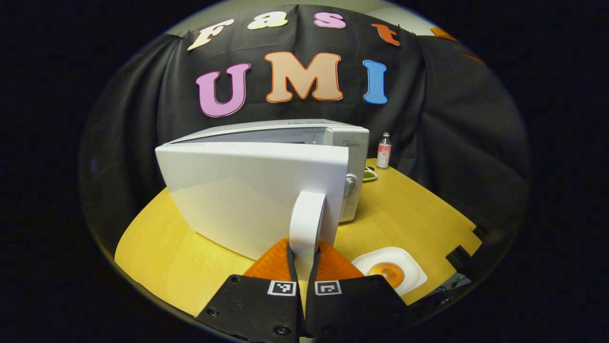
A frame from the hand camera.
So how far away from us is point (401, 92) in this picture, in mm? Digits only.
565
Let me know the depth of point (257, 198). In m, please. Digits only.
0.142
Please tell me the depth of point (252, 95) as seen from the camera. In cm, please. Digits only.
54.9
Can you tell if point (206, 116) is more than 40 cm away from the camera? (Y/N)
Y
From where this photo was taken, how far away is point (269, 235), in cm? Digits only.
16.7
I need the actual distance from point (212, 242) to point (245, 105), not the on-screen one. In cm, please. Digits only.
60.5
